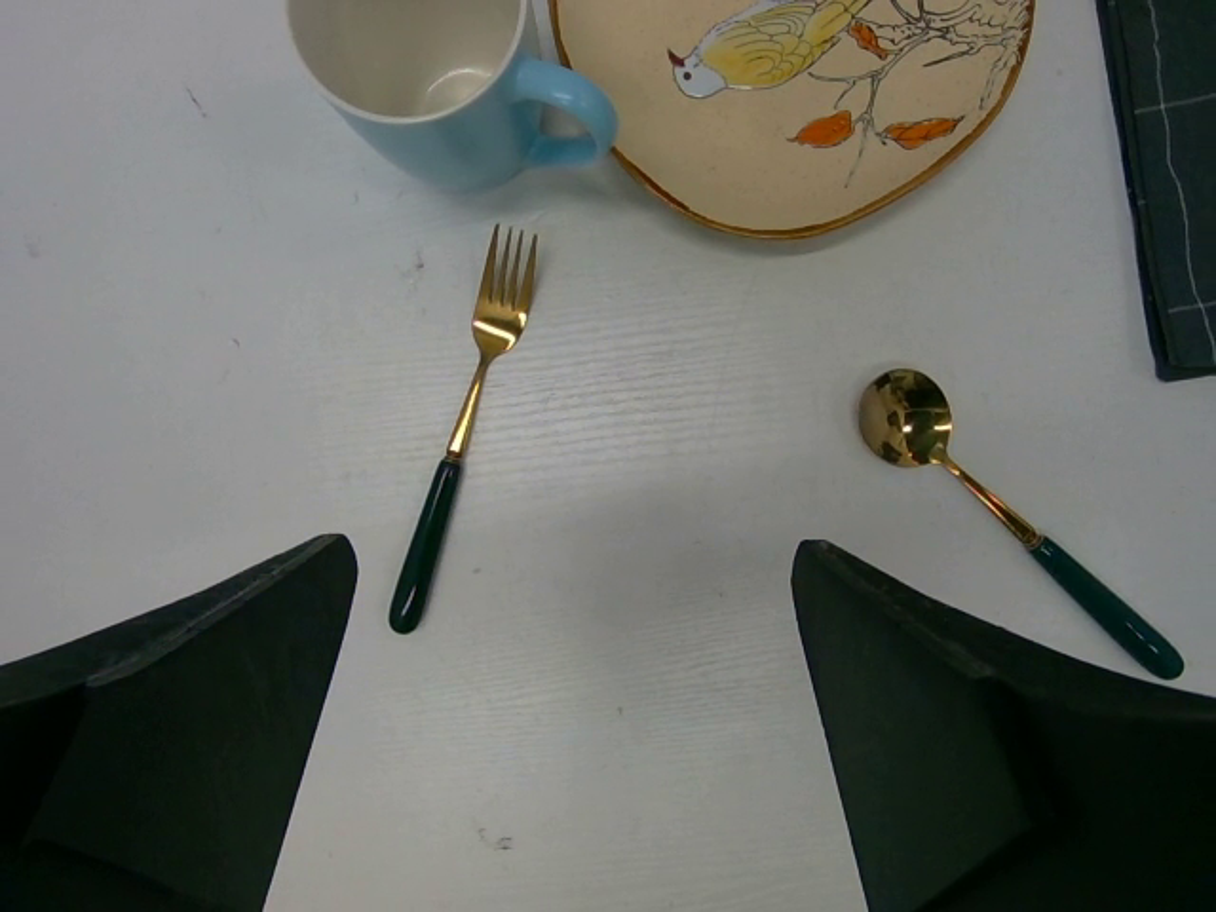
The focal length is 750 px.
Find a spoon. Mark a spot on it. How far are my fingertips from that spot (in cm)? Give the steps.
Where the fingertips would meet: pixel (572, 552), depth ≈ 14.9 cm
Spoon: pixel (905, 409), depth ≈ 31.6 cm
Forward = object depth - fingertip depth = 31.6 - 14.9 = 16.7 cm
Right of the fingertips ≈ 13.6 cm
Down from the fingertips ≈ -4.2 cm
Distance = √(forward² + right² + down²) = √(16.7² + 13.6² + (-4.2)²) = 21.9 cm
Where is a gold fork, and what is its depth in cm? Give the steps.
Location: (504, 299)
Edges: (412, 632), (522, 233)
Size in pixels = √((522 - 412)² + (632 - 233)²) = 414 px
Actual size ≈ 18.6 cm
Distance = focal length × actual size / size in pixels = 750 × 18.6 / 414 = 33.7 cm
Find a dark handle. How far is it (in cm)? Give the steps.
Location: (1104, 607)
Edges: (1037, 545), (1178, 675)
Size in pixels = √((1178 - 1037)² + (675 - 545)²) = 192 px
Actual size ≈ 8.4 cm
Distance = focal length × actual size / size in pixels = 750 × 8.4 / 192 = 32.8 cm
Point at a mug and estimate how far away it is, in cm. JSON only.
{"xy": [441, 80], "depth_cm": 33.8}
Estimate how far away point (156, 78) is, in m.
0.347
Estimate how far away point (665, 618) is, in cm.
34.0
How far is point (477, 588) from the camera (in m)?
0.344
